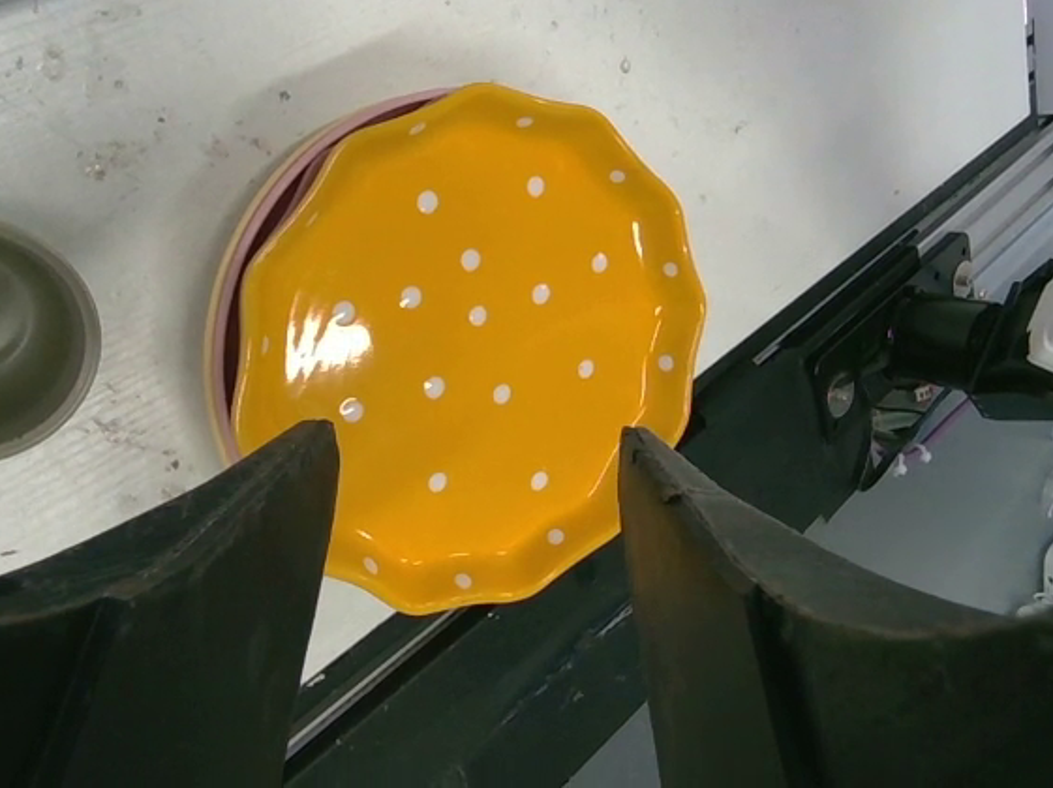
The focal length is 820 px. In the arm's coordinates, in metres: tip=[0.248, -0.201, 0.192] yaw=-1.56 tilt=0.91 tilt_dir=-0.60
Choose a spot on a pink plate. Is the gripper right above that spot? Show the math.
Pink plate: pixel (222, 291)
Spot straight below the gripper: (237, 335)
Gap right in the picture ≈ -0.001 m
Gap up in the picture ≈ 0.013 m
Picture right, in the arm's axes = (cos(yaw), sin(yaw)) = (cos(-1.56), sin(-1.56)) = (0.011, -1.000)
Picture up, in the arm's axes = (-sin(yaw), cos(yaw)) = (1.000, 0.011)
Move = gap right × picture right + gap up × picture up = -0.001 × (0.011, -1.000) + 0.013 × (1.000, 0.011) = (0.013, 0.001) m
Goal = tip + move = (0.248, -0.201) + (0.013, 0.001) = (0.261, -0.200) m
Distance to move = √(0.013² + 0.001²) = 0.013 m
Lined up (within 0.02 m)? 0.013 < 0.02, so yes
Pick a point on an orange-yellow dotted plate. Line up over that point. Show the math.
Orange-yellow dotted plate: pixel (464, 338)
Spot straight below the gripper: (237, 335)
Gap right in the picture ≈ 0.084 m
Gap up in the picture ≈ -0.008 m
Picture right, in the arm's axes = (cos(yaw), sin(yaw)) = (cos(-1.56), sin(-1.56)) = (0.011, -1.000)
Picture up, in the arm's axes = (-sin(yaw), cos(yaw)) = (1.000, 0.011)
Move = gap right × picture right + gap up × picture up = 0.084 × (0.011, -1.000) + (-0.008) × (1.000, 0.011) = (-0.007, -0.084) m
Goal = tip + move = (0.248, -0.201) + (-0.007, -0.084) = (0.241, -0.285) m
Distance to move = √((-0.007)² + (-0.084)²) = 0.084 m
Lined up to begin with (within 0.02 m)? 0.084 ≥ 0.02, so no
